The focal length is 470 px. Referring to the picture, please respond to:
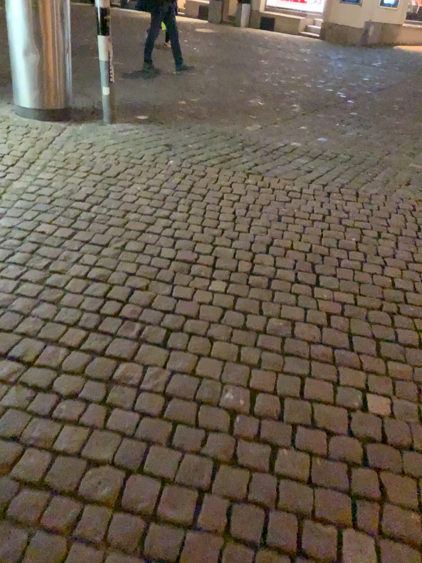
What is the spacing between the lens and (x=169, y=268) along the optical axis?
2.32 meters

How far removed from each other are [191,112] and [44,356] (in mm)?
3802

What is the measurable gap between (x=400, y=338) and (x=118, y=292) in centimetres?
125

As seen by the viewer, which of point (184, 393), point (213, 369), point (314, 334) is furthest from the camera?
point (314, 334)

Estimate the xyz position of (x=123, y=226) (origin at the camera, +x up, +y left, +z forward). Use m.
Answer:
(0.28, 0.49, 2.65)

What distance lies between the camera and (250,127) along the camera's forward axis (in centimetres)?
467

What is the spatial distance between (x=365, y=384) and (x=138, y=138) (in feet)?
10.0

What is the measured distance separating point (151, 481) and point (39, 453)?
346 millimetres

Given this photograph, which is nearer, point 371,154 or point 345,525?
point 345,525

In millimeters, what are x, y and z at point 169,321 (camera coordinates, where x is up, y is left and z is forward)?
(-194, 173, 1979)

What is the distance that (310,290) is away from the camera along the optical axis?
2258 mm

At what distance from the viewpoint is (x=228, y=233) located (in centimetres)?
271

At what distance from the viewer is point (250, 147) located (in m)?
4.15

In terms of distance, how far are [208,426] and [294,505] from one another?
36 cm

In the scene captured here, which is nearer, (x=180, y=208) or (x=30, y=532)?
(x=30, y=532)

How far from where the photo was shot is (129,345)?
6.00ft

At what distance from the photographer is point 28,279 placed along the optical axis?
214 cm

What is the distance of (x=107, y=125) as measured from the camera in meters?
4.25

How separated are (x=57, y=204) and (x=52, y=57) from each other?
1808 mm

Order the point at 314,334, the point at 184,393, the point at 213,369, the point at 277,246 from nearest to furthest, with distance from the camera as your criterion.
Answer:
1. the point at 184,393
2. the point at 213,369
3. the point at 314,334
4. the point at 277,246

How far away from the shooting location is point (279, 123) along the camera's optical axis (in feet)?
16.1

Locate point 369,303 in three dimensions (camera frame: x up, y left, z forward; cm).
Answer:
(-13, -75, 220)

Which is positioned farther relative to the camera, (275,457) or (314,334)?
(314,334)
